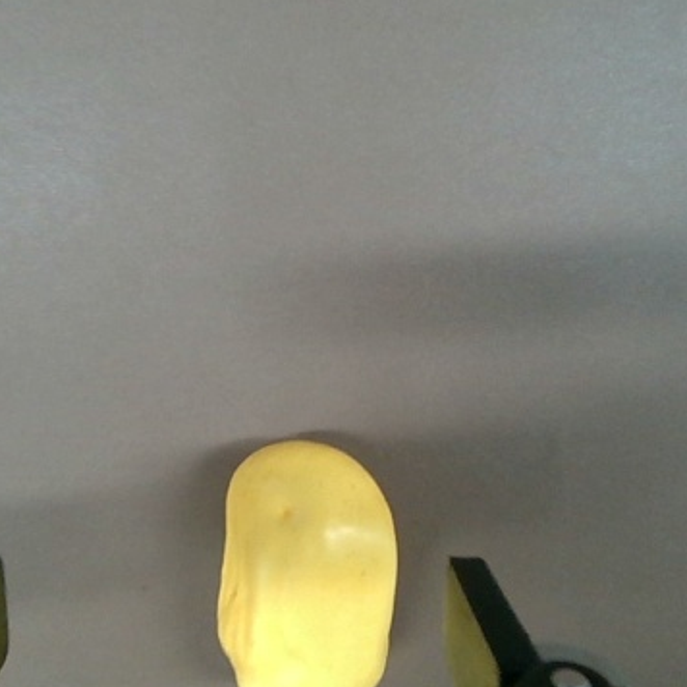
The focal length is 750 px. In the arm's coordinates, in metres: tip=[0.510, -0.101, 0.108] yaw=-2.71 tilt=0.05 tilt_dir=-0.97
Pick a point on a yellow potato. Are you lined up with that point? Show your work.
Yellow potato: pixel (309, 566)
Spot straight below the gripper: (244, 510)
Error right in the image: about 0.021 m
Error up in the image: about -0.015 m
Image right, in the arm's axes = (cos(yaw), sin(yaw)) = (cos(-2.71), sin(-2.71)) = (-0.908, -0.418)
Image up, in the arm's axes = (-sin(yaw), cos(yaw)) = (0.418, -0.908)
Move = error right * image right + error up * image up = 0.021 * (-0.908, -0.418) + (-0.015) * (0.418, -0.908) = (-0.025, 0.005) m
Goal = tip + move = (0.510, -0.101) + (-0.025, 0.005) = (0.485, -0.096) m
Distance to move = sqrt((-0.025)^2 + 0.005^2) = 0.025 m
Lined up (within 0.02 m)? 0.025 >= 0.02, so no
